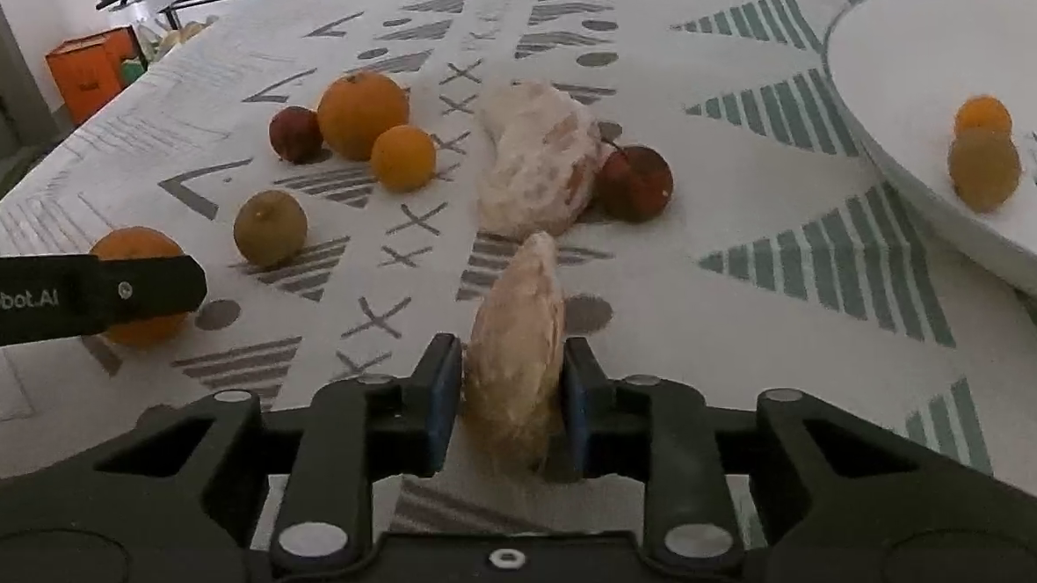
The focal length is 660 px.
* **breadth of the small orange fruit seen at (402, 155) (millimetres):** 25
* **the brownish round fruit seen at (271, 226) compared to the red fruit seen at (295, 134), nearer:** brownish round fruit
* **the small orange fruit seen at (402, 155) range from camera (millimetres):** 246
